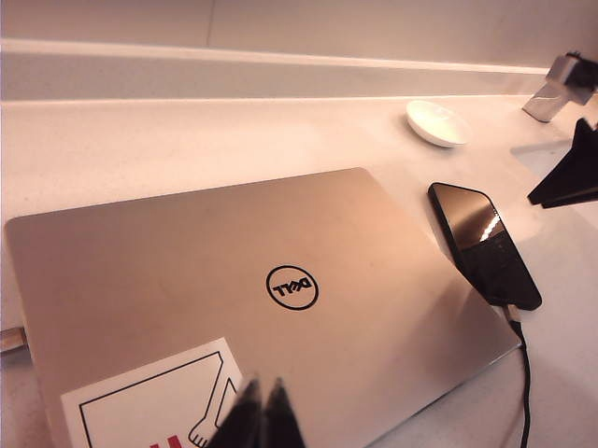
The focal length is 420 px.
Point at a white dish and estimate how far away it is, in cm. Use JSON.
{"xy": [436, 122], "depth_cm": 62.8}
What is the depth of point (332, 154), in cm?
49.3
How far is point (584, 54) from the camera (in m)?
0.929
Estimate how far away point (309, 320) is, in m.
0.294
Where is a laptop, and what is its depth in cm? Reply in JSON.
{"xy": [281, 281], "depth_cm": 31.0}
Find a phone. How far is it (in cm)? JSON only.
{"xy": [485, 245], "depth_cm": 44.1}
